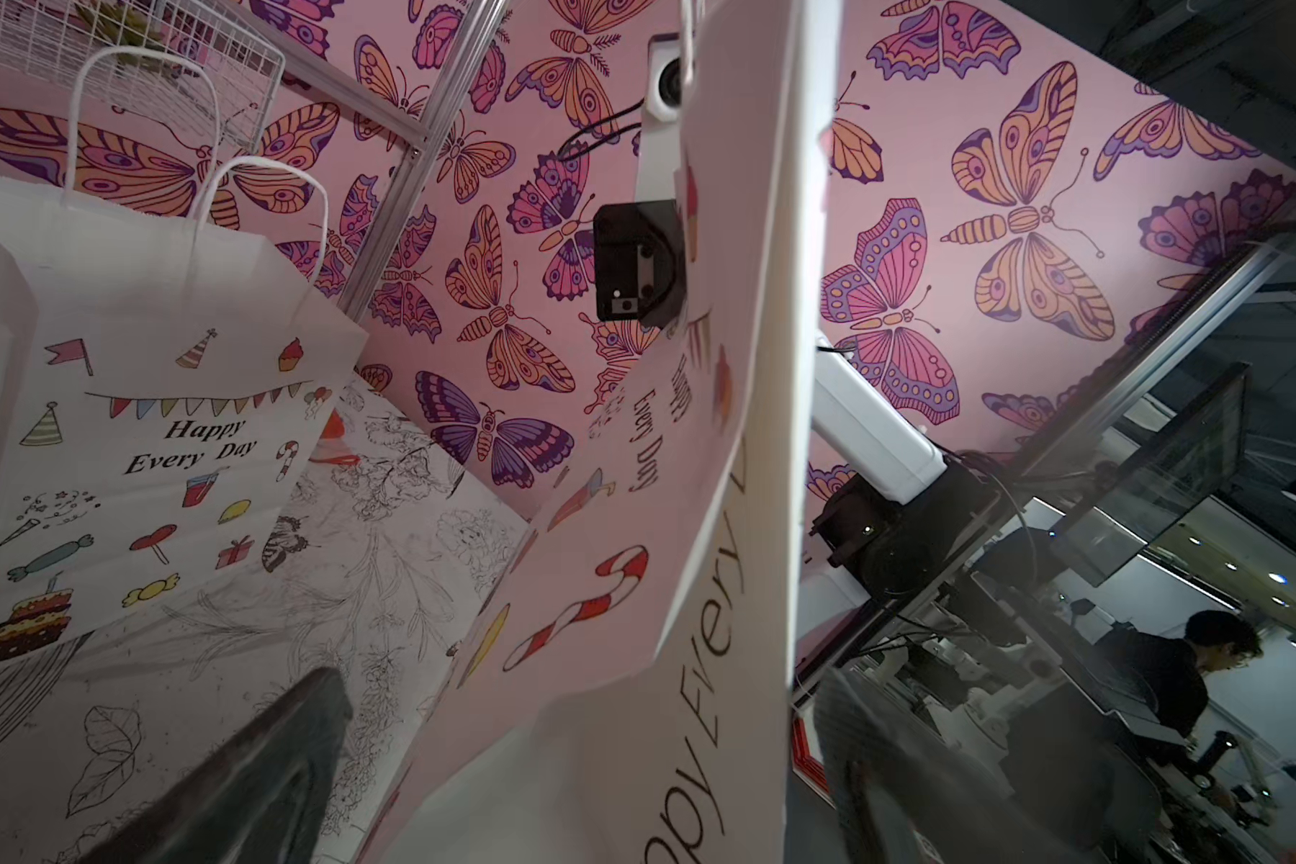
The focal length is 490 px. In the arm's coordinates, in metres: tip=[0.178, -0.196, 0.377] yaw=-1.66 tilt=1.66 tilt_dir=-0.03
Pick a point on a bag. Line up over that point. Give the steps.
Bag: at (192, 358)
Where the gripper would land: below the image
Error right in the image: about -0.213 m
Error up in the image: about 0.225 m
Image right, in the arm's axes = (cos(yaw), sin(yaw)) = (cos(-1.66), sin(-1.66)) = (-0.089, -0.996)
Image up, in the arm's axes = (-sin(yaw), cos(yaw)) = (0.996, -0.089)
Move = error right * image right + error up * image up = -0.213 * (-0.089, -0.996) + 0.225 * (0.996, -0.089) = (0.243, 0.192) m
Target = tip + move = (0.178, -0.196) + (0.243, 0.192) = (0.421, -0.004) m
Distance to move = sqrt(0.243^2 + 0.192^2) = 0.310 m
Lined up to begin with (within 0.02 m)? 0.310 >= 0.02, so no
